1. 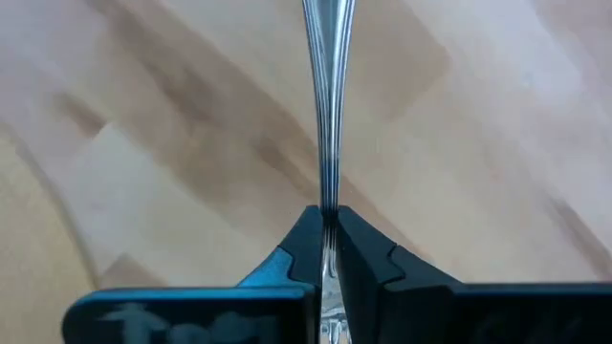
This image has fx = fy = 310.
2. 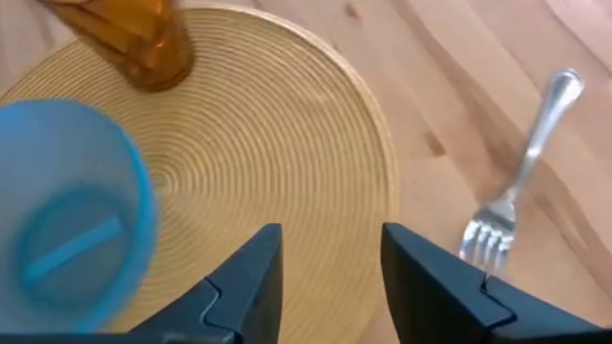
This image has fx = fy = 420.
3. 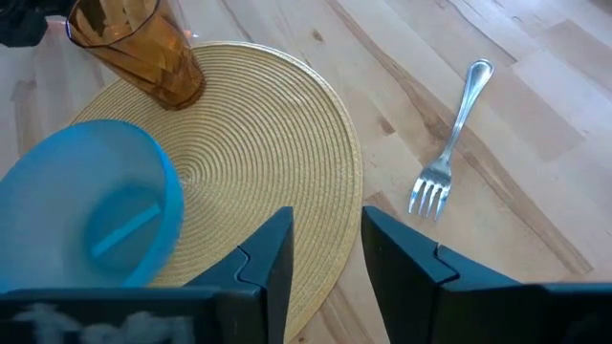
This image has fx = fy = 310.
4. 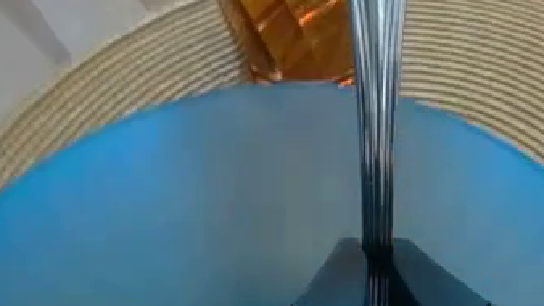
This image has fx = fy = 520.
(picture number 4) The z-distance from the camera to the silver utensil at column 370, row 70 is 0.093 m.
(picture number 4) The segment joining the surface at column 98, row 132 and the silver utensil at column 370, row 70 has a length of 0.081 m.
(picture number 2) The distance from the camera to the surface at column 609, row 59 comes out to 0.327 m.
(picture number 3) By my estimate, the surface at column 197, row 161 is 0.324 m from the camera.
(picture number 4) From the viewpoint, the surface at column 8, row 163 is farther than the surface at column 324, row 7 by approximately 0.037 m.
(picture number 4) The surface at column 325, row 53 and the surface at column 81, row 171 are 0.108 m apart.
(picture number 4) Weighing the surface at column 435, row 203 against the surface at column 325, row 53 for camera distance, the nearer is the surface at column 435, row 203.
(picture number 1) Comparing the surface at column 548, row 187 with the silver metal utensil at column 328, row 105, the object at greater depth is the surface at column 548, row 187.
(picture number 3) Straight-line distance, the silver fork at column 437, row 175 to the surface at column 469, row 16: 0.196 m.
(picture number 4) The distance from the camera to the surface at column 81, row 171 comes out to 0.140 m.
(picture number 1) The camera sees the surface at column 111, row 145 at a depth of 0.138 m.
